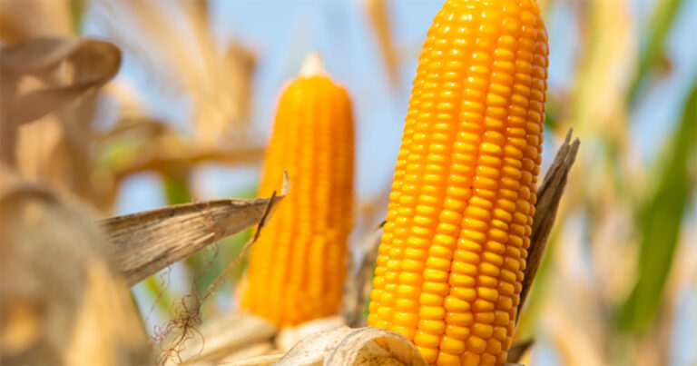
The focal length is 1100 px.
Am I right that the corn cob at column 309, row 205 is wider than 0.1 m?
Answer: Nope.
